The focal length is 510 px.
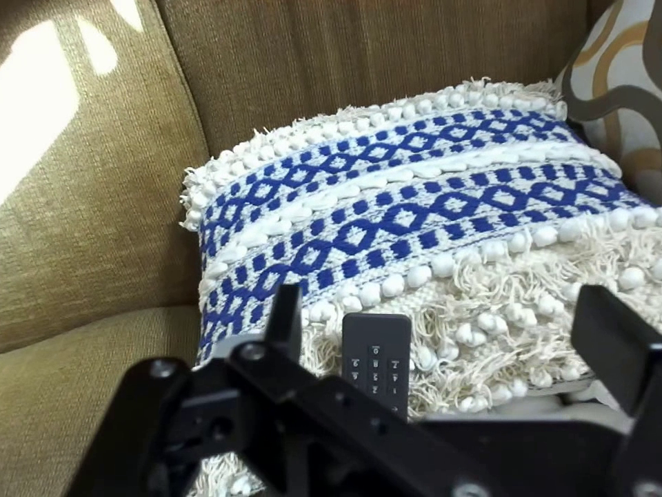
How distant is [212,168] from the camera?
0.64 metres

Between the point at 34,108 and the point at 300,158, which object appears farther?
the point at 34,108

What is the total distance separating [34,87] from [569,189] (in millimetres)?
640

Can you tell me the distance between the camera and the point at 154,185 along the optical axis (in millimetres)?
691

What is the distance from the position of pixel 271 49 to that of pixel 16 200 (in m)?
0.41

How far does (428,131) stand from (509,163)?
0.367 ft

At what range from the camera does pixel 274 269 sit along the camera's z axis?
1.476 ft

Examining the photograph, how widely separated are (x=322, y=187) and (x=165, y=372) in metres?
0.41

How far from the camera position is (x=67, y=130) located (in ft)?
2.19

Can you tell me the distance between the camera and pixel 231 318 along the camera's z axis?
44.4 centimetres

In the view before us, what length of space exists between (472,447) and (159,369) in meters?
0.06

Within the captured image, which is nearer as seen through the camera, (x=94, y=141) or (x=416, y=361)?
(x=416, y=361)

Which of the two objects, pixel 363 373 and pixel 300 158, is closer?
pixel 363 373

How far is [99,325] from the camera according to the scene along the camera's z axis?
2.400 ft

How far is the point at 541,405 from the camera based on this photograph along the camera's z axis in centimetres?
38.0

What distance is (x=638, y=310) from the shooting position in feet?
1.08

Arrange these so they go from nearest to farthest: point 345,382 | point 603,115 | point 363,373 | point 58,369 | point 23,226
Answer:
point 345,382 < point 363,373 < point 603,115 < point 58,369 < point 23,226

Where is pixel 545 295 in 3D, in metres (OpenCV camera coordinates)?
(0.143, 0.031, 0.334)

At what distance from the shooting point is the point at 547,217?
0.39 m

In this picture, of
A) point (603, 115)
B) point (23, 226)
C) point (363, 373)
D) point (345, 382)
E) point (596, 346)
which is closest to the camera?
point (345, 382)

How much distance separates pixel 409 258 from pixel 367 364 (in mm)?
93

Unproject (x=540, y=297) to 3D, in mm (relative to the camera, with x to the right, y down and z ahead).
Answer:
(140, 32, 335)

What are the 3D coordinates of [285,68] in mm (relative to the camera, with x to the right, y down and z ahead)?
(-57, -229, 647)
